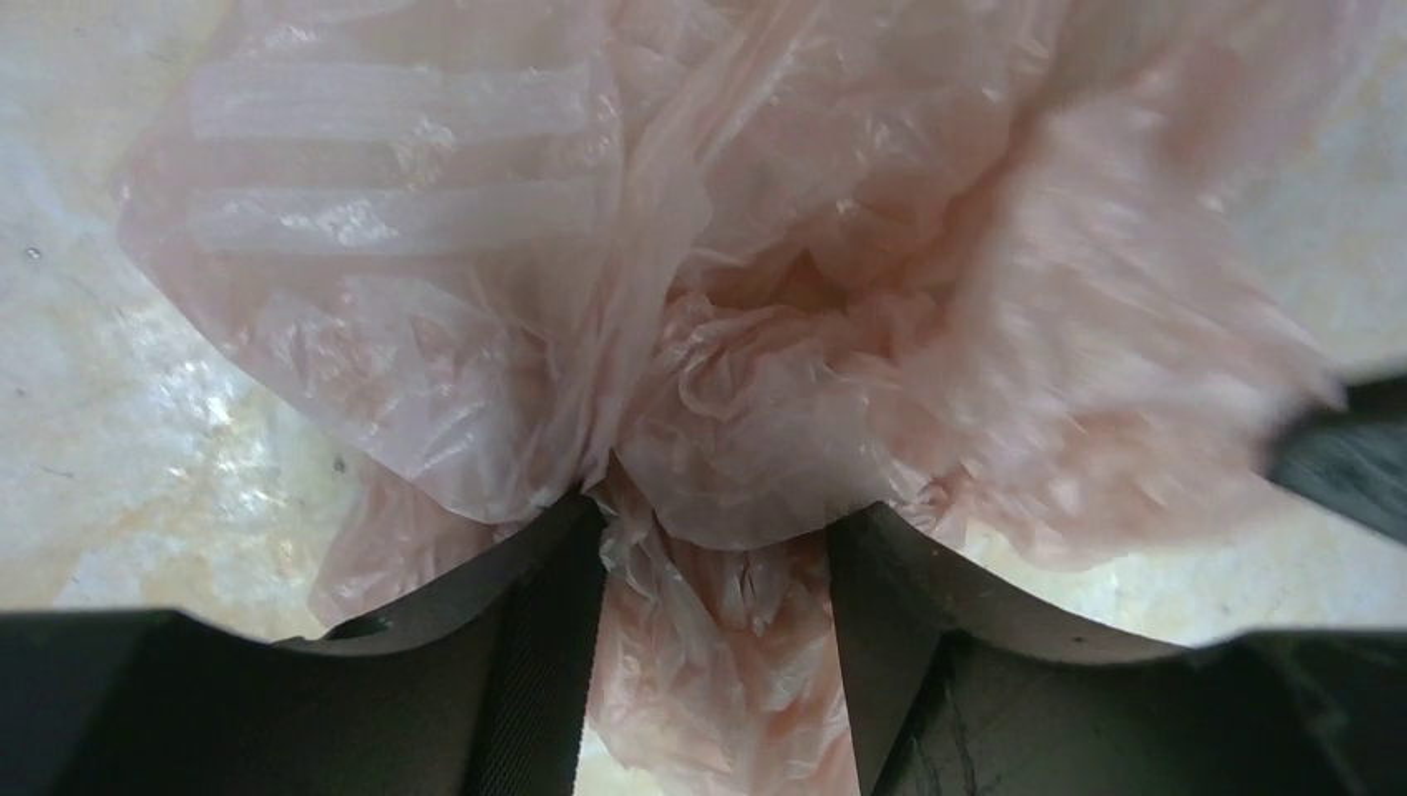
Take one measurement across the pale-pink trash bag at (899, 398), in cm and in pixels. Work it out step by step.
Actual size ≈ 16.8 cm
Endpoints: (286, 398), (1331, 398)
Size in pixels = 1331 - 286 = 1045 px
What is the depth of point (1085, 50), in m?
0.152
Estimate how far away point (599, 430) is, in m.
0.132
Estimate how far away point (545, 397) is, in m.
0.132
